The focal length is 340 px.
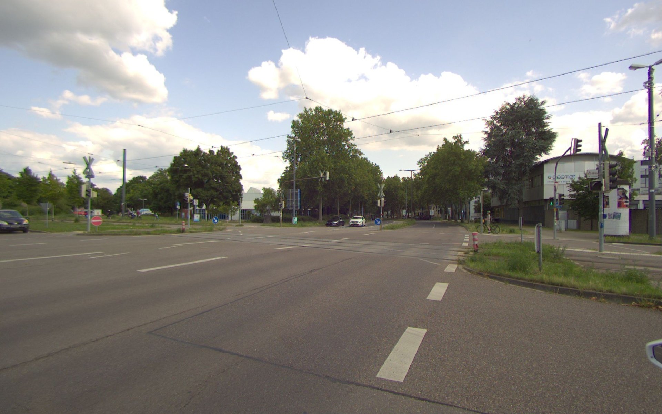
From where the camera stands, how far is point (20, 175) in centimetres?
4672

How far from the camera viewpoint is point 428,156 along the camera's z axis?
2427 inches

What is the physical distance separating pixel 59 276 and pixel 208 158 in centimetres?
5159

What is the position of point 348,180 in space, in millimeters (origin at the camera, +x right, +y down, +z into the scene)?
(2443, -4491, 55177)

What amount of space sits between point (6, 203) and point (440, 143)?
266 feet

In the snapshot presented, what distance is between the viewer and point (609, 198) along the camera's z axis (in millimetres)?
25101

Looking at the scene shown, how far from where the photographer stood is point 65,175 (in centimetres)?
4188

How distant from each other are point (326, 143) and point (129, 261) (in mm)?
48021

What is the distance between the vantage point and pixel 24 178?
46644 mm

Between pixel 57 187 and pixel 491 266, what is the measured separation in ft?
180

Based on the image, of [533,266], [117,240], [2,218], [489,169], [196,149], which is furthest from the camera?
[196,149]

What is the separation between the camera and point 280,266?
874cm

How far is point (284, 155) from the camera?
5748 cm

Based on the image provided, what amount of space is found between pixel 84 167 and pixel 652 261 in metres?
31.0

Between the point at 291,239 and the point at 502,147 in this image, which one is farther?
the point at 502,147

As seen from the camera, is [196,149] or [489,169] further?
[196,149]

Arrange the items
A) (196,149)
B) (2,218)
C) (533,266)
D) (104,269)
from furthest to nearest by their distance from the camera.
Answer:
1. (196,149)
2. (2,218)
3. (104,269)
4. (533,266)

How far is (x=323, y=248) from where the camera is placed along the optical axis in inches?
514

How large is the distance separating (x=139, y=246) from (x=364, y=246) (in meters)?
8.85

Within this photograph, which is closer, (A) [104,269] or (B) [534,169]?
(A) [104,269]

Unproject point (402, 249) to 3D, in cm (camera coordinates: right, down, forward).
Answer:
(266, 149, 1298)

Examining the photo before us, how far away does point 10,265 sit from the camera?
8.34 metres

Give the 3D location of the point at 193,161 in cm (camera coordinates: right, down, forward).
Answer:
(-2246, -742, 5436)
